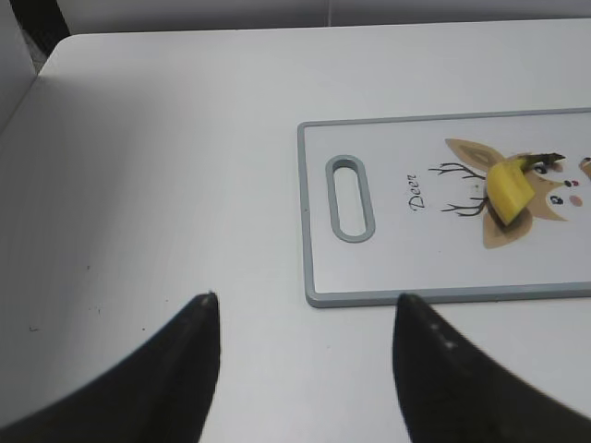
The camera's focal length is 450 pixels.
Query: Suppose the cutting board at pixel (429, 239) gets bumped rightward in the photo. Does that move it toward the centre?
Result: no
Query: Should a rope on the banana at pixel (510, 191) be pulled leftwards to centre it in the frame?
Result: yes
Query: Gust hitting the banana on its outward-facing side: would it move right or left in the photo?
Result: left
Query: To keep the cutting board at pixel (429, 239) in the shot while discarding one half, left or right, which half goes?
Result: left
